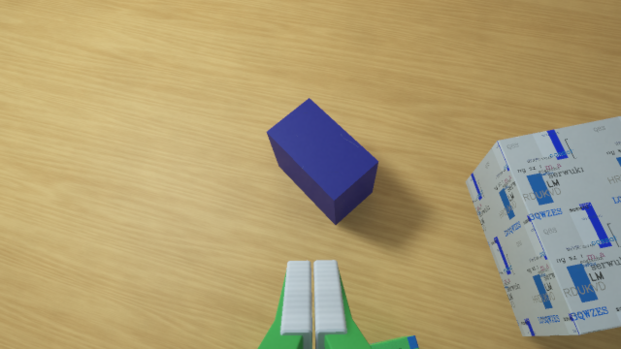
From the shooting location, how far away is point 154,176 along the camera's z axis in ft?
1.223

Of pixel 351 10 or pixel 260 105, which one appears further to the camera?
pixel 351 10

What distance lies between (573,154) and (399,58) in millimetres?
195

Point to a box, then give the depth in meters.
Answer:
[556, 225], 0.249 meters

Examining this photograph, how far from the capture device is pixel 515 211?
270 mm

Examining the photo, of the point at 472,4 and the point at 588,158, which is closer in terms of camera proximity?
the point at 588,158

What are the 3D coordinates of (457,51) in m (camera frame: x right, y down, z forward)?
(0.150, -0.126, 0.403)

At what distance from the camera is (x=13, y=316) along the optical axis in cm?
33.2

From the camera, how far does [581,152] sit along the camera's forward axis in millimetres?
267

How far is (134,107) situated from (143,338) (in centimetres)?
22.5

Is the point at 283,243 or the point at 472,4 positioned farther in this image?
the point at 472,4

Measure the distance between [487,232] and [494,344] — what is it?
85mm

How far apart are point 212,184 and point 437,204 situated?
0.664 ft

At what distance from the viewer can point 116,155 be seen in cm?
38.5

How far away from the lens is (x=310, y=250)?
335mm

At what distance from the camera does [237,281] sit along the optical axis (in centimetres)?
32.9

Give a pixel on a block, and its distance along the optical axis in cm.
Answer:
[323, 160], 29.4 cm

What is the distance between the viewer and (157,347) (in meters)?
0.314

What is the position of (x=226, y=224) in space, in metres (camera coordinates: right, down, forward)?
(-0.074, 0.044, 0.349)
